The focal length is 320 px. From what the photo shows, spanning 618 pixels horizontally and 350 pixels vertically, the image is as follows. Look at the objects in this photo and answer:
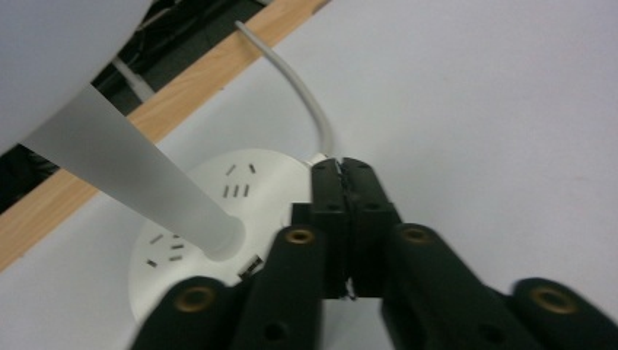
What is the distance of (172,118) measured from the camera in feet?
1.012

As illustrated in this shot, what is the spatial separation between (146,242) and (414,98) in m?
0.191

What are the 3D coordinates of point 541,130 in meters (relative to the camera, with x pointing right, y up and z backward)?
(0.134, 0.026, -0.180)

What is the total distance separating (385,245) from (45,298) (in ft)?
0.821

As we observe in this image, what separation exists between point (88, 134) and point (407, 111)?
182 mm

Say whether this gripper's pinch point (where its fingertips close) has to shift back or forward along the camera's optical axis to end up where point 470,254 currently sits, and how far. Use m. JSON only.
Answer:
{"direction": "forward", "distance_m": 0.044}

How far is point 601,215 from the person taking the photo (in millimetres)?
150

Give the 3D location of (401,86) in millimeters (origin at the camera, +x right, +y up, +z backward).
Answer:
(66, 63, -226)

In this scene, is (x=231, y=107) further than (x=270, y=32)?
No

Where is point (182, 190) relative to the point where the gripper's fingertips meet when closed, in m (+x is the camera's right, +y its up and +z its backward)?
(-0.059, 0.002, -0.009)

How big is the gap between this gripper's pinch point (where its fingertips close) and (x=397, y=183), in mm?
86

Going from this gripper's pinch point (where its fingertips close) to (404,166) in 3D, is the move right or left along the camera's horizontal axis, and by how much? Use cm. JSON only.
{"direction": "right", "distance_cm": 4.8}

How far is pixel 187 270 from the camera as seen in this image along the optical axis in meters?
0.159

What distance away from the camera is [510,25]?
228 millimetres

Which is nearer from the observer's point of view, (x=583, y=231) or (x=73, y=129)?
(x=73, y=129)

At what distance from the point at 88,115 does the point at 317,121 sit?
159 millimetres

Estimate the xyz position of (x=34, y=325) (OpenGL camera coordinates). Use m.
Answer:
(-0.178, -0.098, -0.204)

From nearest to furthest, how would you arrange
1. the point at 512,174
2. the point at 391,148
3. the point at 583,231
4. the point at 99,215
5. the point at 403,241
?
the point at 403,241, the point at 583,231, the point at 512,174, the point at 391,148, the point at 99,215

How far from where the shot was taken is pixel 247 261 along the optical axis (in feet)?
0.506

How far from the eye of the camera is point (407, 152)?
0.645 feet

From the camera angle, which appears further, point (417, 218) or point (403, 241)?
point (417, 218)

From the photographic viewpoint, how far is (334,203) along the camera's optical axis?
0.079 meters

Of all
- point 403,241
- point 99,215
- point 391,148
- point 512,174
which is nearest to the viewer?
point 403,241

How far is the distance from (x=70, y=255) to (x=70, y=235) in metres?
0.019

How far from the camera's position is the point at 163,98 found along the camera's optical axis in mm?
333

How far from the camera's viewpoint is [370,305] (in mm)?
157

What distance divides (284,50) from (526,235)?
23.2 centimetres
